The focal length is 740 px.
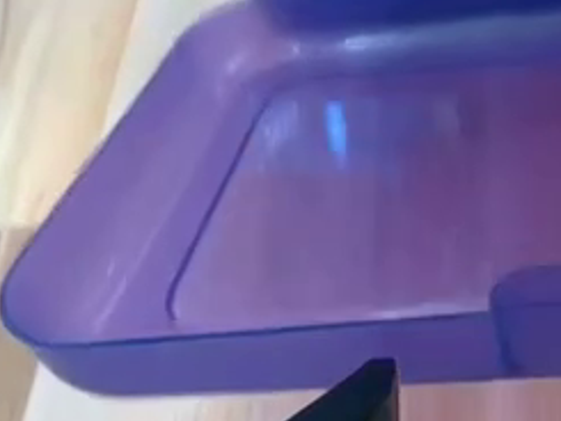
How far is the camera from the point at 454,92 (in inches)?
8.00

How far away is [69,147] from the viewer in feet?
0.931

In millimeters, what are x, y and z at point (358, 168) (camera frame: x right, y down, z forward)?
(21, -11, 200)

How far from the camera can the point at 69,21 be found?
0.325 m

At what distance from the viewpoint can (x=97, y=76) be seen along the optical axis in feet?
0.987

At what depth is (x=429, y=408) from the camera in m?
0.184

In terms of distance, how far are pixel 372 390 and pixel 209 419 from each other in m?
0.123

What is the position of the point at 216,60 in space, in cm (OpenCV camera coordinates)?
(-1.7, -4.4, 23.1)

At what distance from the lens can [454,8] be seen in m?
0.202

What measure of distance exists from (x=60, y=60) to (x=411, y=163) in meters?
0.170

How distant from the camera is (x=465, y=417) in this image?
0.587ft

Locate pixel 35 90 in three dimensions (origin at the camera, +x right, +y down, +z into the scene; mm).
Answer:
(-88, -44, 308)

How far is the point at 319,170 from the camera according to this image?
203 millimetres

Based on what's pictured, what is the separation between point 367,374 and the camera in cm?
9.8
